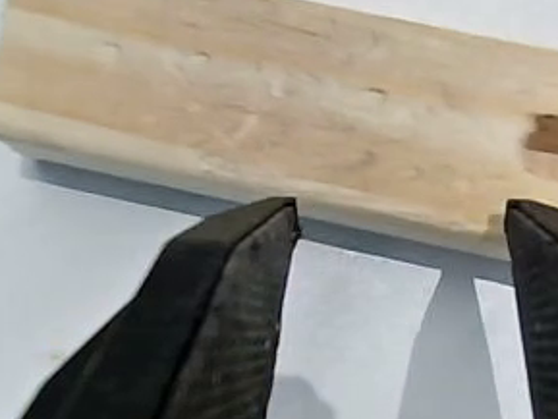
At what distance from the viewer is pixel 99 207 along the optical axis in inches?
4.92

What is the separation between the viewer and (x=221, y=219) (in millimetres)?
92

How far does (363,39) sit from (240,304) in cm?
5.7

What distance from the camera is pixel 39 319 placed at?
121 mm

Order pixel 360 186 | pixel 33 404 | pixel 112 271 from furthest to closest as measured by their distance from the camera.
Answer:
pixel 112 271, pixel 360 186, pixel 33 404

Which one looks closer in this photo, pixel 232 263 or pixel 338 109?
pixel 232 263

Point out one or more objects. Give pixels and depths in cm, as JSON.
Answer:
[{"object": "loose leg", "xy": [466, 134], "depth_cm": 10.0}]

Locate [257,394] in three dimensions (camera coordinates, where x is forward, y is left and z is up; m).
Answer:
(0.089, 0.003, -0.027)

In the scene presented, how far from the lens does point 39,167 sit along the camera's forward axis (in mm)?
129

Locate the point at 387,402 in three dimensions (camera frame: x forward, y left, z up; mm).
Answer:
(107, -20, -36)

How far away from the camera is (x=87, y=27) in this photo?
114mm

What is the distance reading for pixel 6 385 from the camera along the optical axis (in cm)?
11.9

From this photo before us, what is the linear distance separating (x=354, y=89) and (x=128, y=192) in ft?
0.165

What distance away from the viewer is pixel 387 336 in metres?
0.110

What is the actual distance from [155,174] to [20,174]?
3.3cm

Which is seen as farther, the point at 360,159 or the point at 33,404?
the point at 360,159

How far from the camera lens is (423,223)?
99mm
